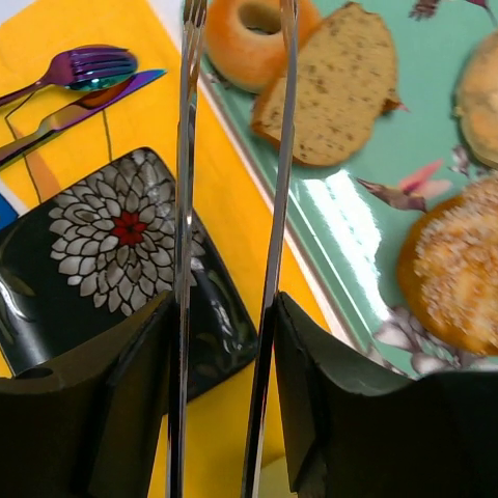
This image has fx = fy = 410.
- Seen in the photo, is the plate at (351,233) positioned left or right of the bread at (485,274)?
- Left.
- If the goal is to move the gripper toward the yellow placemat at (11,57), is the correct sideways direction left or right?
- Left.
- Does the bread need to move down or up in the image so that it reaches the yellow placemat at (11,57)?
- Up.
